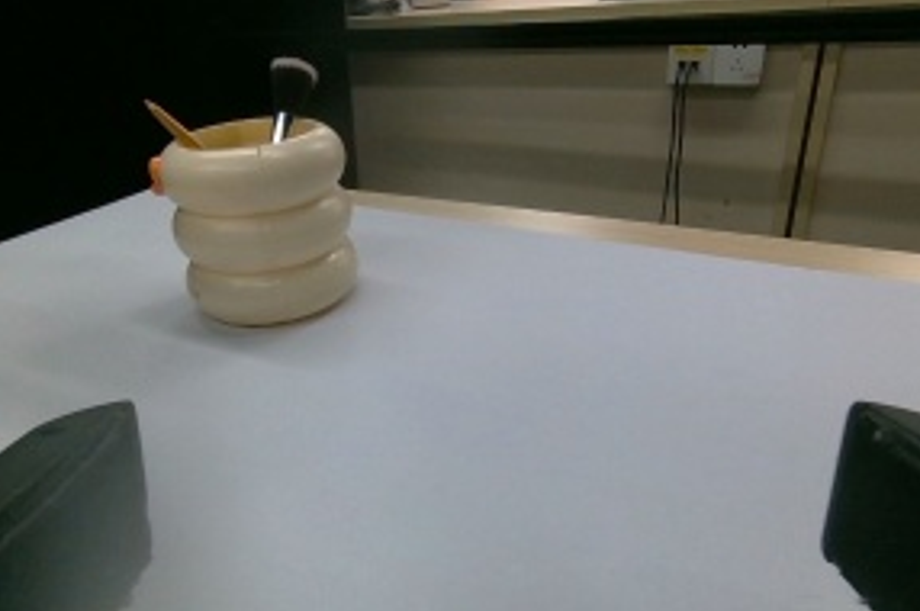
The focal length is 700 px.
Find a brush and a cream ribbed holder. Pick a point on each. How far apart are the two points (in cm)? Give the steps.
Brush: pixel (291, 69), depth ~ 40.3 cm
Cream ribbed holder: pixel (258, 194), depth ~ 35.4 cm
Offset in the image plane ~ 8.6 cm
Depth offset = 40.3 - 35.4 = 4.9 cm
Straight-line distance = sqrt(offset in the image plane**2 + depth offset**2) = sqrt(8.6**2 + 4.9**2) = 9.9 cm
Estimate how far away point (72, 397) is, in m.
0.349
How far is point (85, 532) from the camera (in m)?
0.075
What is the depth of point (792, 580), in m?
0.212
